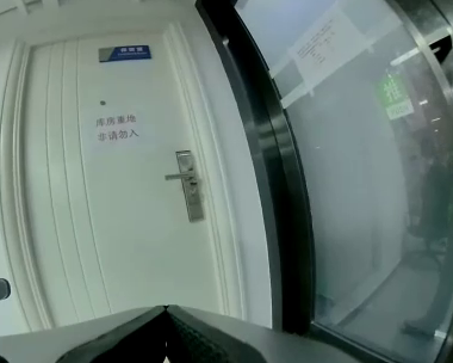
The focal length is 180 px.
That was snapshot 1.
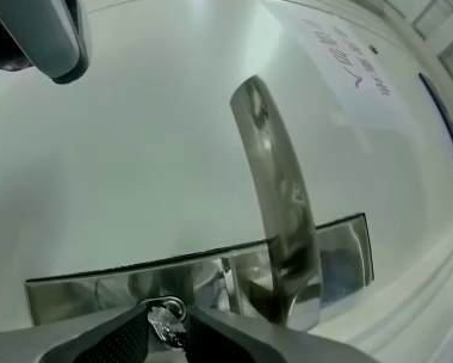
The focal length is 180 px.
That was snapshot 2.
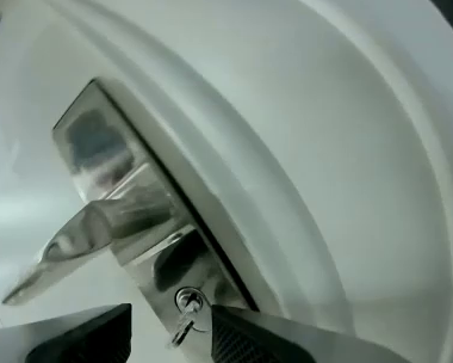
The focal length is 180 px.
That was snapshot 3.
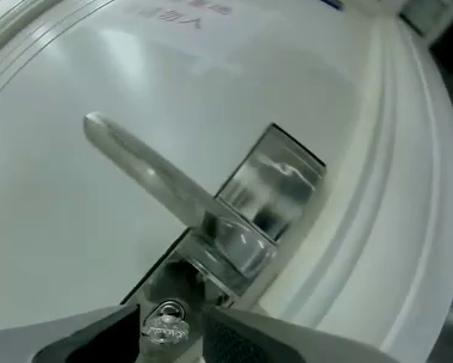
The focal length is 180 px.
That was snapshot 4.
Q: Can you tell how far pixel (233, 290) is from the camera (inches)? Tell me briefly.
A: About 5.1 in from the camera.
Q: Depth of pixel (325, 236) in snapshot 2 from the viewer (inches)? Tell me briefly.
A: 6.1 in.
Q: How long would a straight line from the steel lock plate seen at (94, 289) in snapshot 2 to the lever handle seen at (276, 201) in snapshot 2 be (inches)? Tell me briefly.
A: Estimated: 5.6 in.
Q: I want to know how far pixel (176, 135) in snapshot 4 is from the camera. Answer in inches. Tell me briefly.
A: I'd say 7.0 in.
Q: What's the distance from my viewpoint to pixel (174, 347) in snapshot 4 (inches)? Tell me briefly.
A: That's 4.1 in.
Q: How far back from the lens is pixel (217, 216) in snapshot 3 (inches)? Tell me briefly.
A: 4.7 in, roughly.
